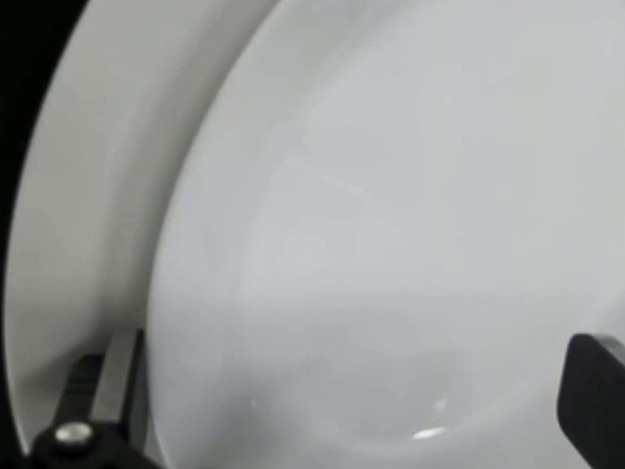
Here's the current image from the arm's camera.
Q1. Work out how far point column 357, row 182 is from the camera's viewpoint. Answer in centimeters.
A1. 17.9 centimeters or so.

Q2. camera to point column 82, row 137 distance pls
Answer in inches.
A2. The camera is 4.9 inches from point column 82, row 137.

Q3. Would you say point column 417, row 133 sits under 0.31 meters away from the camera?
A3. yep

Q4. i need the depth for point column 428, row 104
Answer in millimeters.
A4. About 180 millimeters from the camera.

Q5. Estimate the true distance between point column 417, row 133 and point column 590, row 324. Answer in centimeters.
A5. 10.1 centimeters

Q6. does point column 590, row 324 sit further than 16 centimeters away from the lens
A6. yep

